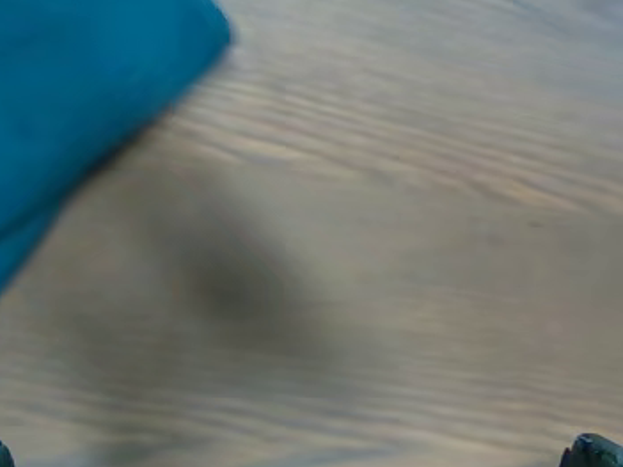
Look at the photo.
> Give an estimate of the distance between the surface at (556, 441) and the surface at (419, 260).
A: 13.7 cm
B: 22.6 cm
A: 13.7 cm
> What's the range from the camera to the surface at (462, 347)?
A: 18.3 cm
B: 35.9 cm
B: 35.9 cm
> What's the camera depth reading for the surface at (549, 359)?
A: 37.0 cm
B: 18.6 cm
A: 37.0 cm
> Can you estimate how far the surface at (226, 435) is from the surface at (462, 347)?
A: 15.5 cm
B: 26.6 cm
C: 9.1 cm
A: 15.5 cm
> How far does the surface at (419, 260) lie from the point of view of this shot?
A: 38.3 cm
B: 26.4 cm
A: 38.3 cm
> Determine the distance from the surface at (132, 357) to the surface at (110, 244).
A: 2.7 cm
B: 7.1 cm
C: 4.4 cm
B: 7.1 cm
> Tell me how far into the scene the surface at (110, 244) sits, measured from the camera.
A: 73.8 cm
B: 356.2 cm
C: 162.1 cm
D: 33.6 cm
D: 33.6 cm
